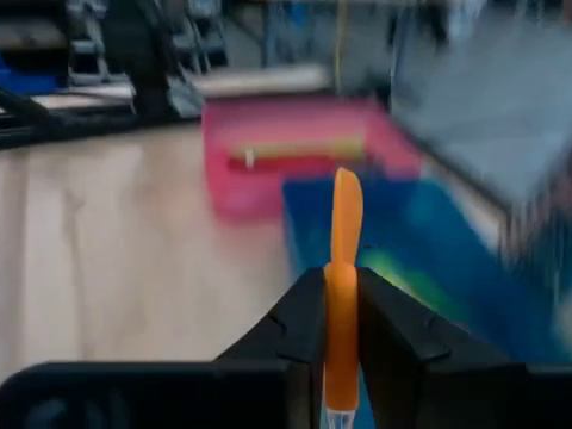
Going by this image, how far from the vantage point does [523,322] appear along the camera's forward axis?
31.9 centimetres

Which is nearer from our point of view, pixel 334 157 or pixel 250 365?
pixel 250 365

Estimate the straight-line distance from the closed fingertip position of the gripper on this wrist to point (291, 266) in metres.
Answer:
0.28

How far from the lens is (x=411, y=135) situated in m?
0.62

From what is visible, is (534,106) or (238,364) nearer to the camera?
(238,364)

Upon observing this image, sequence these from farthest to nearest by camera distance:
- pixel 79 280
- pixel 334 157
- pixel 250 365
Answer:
pixel 334 157 > pixel 79 280 > pixel 250 365

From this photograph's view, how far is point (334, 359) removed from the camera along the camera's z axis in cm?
9.2

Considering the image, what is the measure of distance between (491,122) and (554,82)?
3.920 feet

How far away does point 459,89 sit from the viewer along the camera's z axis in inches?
121.56

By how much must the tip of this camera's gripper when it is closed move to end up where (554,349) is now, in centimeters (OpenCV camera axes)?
(19.3, 8.5, 18.0)

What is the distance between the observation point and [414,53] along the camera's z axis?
326.1 centimetres

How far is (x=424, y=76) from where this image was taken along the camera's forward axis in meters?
3.23

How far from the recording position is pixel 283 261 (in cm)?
40.6

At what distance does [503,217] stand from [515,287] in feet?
0.64

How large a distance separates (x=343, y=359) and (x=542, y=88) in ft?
12.93

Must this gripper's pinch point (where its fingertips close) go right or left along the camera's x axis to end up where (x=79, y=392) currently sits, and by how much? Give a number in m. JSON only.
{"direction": "left", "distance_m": 0.033}

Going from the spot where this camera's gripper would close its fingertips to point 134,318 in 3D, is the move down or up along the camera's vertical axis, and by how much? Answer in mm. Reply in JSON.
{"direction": "down", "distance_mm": 71}

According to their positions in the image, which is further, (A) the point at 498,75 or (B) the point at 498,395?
(A) the point at 498,75

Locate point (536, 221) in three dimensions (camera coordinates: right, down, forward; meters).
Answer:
(0.223, 0.006, 0.336)

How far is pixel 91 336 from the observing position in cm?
32.1

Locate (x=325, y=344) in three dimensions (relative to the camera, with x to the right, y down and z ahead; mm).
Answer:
(9, 30, 90)

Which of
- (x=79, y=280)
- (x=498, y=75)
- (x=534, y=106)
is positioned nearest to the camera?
(x=79, y=280)

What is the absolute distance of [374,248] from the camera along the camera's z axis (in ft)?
1.41

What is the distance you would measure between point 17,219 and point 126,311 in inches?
7.22

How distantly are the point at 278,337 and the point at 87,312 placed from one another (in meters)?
0.33

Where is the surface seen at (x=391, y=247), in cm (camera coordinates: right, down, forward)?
(11.9, 3.7, 43.4)

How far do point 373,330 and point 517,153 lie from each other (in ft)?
8.98
